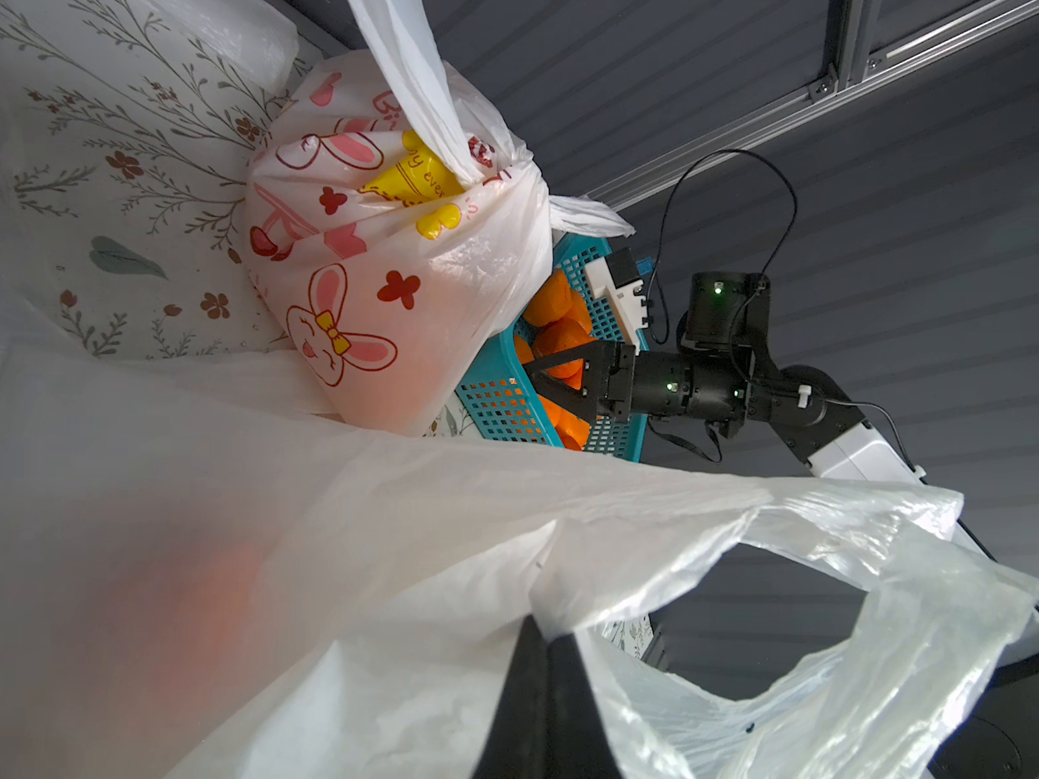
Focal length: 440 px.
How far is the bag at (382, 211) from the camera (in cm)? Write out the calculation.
Real size ≈ 20.0 cm
Opposite edges: (286, 109), (495, 331)
Size in the image = √((495 − 286)² + (331 − 109)²) = 305 px
Depth = focal length × real size ÷ size in the image = 440 × 20.0 ÷ 305 = 28.9 cm
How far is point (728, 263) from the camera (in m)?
0.712
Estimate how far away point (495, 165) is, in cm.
29.0
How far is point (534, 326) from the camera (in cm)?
58.1
